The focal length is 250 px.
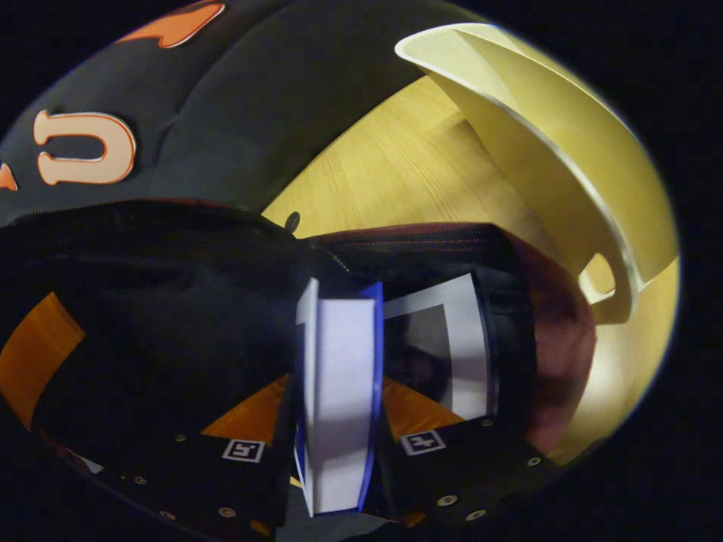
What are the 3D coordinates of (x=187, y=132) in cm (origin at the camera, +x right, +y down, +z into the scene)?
(-28.5, -28.6, 27.0)

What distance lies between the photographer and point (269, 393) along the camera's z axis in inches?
4.15

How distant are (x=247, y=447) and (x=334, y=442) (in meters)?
0.048

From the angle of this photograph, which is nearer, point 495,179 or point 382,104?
point 495,179

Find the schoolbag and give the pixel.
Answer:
(148, 300)

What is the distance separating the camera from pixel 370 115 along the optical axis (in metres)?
0.380

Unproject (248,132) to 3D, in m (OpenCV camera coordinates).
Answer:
(-0.186, -0.289, 0.332)

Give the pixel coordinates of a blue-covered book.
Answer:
(340, 391)

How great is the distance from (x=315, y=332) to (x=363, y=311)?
26 millimetres

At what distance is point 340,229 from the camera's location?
38.1cm

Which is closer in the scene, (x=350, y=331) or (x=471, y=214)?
(x=350, y=331)

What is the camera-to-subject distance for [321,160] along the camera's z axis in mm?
452

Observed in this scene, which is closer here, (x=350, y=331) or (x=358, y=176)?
(x=350, y=331)

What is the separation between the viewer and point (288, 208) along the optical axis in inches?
19.81

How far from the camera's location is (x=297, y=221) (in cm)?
46.8

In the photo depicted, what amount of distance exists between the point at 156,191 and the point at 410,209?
0.548 meters

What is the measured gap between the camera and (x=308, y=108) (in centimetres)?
32.4

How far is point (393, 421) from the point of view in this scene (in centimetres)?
8.4

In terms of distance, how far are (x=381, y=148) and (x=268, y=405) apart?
402 millimetres
